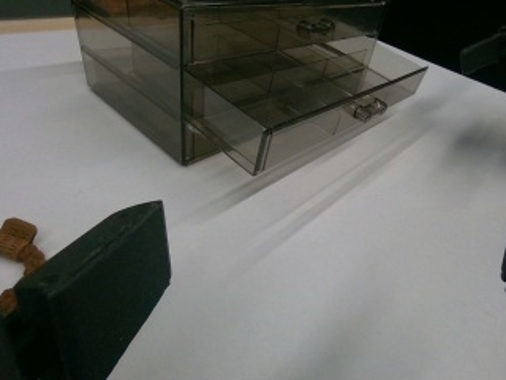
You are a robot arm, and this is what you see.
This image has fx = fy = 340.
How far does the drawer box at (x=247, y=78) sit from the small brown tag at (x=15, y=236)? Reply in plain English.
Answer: The distance separating the small brown tag at (x=15, y=236) and the drawer box at (x=247, y=78) is roughly 16.1 centimetres.
